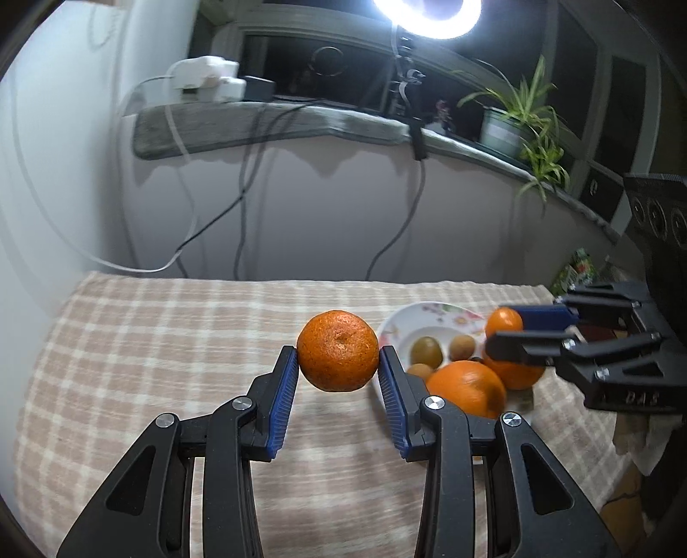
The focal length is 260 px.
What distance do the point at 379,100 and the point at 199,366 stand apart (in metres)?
0.494

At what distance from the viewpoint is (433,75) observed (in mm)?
840

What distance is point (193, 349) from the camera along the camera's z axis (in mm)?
215

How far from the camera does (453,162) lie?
1.317 feet

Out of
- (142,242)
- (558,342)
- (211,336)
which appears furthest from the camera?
(142,242)

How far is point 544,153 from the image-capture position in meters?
0.325

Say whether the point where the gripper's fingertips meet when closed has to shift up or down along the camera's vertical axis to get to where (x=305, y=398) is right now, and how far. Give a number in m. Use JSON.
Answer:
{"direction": "down", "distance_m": 0.059}

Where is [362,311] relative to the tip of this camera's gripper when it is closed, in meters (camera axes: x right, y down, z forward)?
(0.028, -0.005, 0.167)

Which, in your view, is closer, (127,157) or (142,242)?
(127,157)

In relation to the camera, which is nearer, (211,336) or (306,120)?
(211,336)

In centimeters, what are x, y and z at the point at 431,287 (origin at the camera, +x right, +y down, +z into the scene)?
(13.3, 0.3, 36.0)

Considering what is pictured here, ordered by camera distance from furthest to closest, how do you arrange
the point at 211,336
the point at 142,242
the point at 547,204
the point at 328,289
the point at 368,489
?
the point at 547,204 > the point at 142,242 > the point at 328,289 > the point at 211,336 > the point at 368,489

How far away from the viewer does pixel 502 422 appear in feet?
0.206

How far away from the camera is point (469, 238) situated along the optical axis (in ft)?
1.715

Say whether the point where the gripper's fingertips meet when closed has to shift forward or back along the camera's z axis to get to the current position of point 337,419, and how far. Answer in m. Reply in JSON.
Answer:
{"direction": "forward", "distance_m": 0.065}

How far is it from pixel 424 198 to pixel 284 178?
0.249 meters

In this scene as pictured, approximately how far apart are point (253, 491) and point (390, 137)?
453mm

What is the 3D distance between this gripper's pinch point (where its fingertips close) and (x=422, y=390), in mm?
53

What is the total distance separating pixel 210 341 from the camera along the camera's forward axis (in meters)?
0.226

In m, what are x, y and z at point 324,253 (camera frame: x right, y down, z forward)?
(-0.026, -0.060, 0.488)

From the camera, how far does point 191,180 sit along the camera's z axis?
0.348 m

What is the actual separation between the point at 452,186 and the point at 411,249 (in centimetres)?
15.3

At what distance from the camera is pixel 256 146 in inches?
13.36

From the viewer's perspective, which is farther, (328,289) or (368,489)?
(328,289)

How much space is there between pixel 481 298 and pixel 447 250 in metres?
0.195

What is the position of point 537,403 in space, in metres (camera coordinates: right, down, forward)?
(0.236, 0.139, 0.223)

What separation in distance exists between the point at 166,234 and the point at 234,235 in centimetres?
13.1
